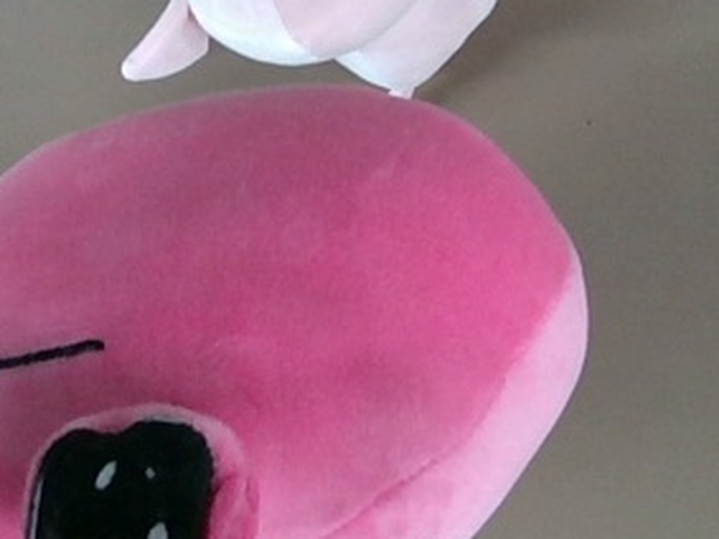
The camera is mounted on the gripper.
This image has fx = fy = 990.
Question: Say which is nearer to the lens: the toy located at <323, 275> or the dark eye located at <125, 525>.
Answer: The dark eye

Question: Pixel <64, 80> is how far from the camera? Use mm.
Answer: Roughly 624mm

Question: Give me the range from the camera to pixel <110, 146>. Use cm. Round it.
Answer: Roughly 21cm

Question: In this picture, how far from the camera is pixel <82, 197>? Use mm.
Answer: Roughly 204mm

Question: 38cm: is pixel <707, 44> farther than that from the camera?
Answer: Yes

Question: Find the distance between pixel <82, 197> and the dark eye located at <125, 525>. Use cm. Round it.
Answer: Roughly 7cm

